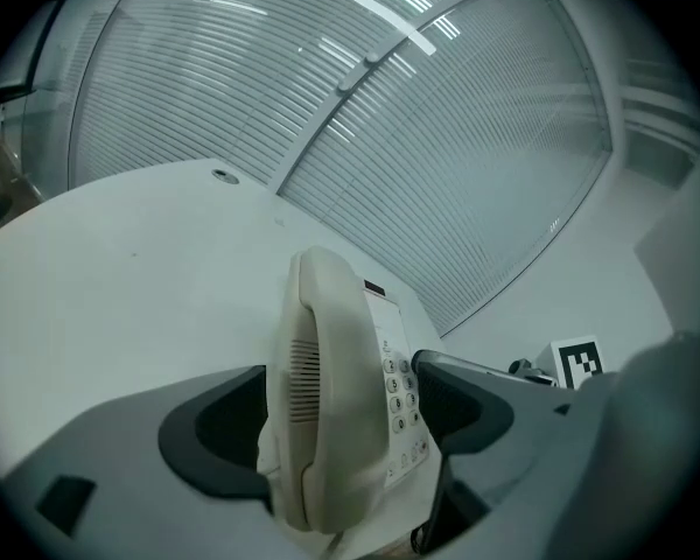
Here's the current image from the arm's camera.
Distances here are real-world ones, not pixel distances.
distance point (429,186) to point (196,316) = 62.6cm
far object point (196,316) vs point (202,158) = point (202,158)
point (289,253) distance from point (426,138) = 50.1cm
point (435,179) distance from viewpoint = 47.8cm
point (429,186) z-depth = 49.1cm
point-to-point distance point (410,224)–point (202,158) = 67.6cm
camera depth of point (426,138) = 40.6cm
